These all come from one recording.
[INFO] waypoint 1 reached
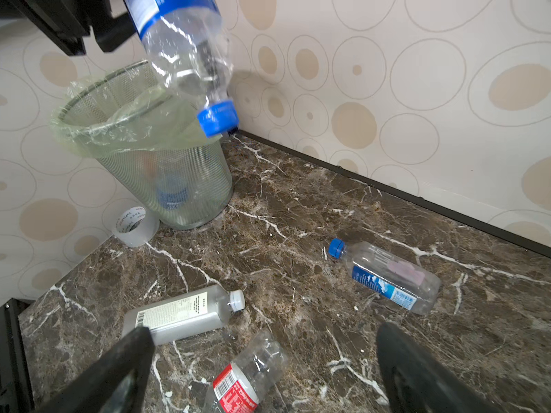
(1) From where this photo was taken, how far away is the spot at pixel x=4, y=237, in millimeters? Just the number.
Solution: 477
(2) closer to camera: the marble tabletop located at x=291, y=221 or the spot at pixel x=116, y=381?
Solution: spot at pixel x=116, y=381
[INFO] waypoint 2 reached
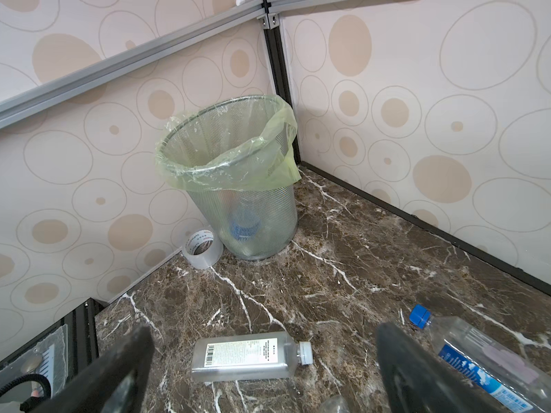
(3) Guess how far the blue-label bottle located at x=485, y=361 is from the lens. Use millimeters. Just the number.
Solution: 323
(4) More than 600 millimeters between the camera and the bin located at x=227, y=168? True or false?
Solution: False
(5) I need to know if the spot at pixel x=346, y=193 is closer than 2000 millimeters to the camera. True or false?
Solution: True
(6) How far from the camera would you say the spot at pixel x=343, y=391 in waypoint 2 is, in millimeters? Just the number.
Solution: 372
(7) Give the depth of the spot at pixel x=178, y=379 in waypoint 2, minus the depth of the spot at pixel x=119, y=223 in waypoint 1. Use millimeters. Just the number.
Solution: -127
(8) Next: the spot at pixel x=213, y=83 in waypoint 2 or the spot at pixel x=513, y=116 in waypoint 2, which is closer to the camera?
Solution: spot at pixel x=513, y=116 in waypoint 2
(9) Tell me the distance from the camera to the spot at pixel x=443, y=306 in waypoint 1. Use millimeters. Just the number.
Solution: 367
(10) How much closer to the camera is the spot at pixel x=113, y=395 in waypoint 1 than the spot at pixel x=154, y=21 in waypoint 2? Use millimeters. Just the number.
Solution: 373
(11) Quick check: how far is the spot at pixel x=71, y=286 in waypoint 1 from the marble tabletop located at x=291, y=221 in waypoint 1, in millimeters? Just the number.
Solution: 531
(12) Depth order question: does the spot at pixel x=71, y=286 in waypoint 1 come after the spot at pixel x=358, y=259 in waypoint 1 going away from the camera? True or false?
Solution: True
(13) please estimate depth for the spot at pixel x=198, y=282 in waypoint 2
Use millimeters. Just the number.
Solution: 560
